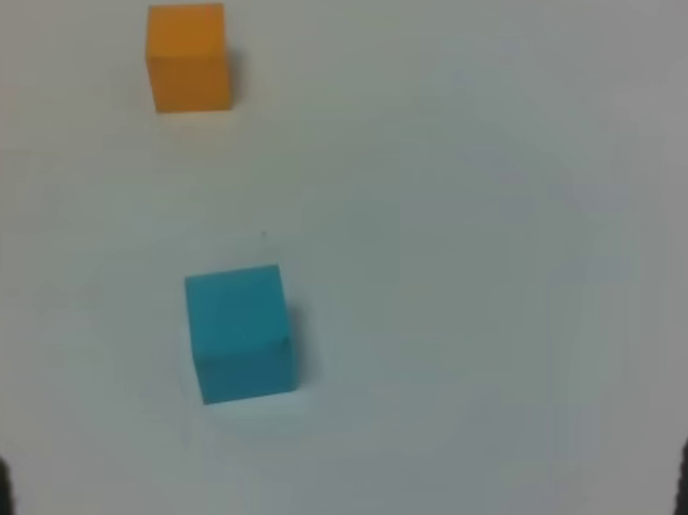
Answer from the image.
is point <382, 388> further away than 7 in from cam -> Yes
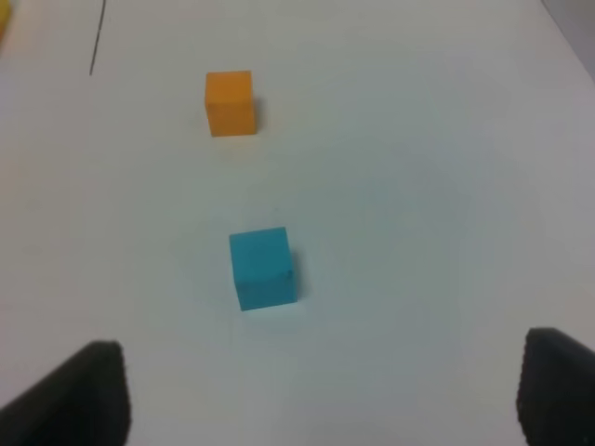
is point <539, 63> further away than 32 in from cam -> No
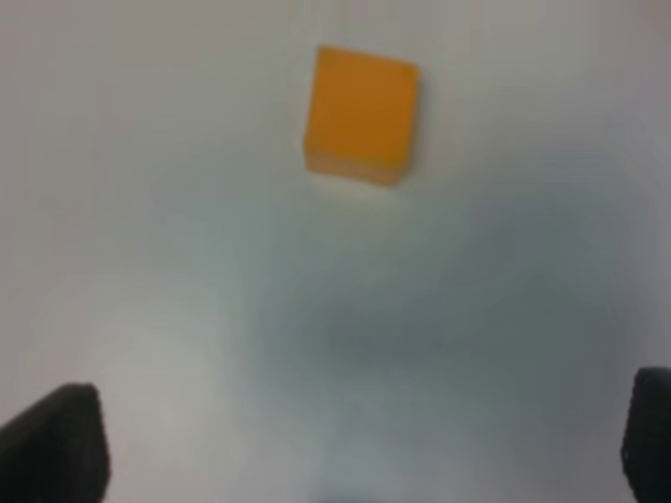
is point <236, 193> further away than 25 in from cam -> No
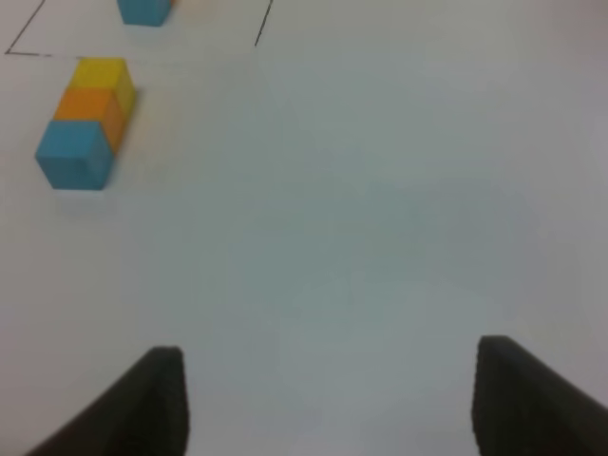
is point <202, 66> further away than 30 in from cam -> No
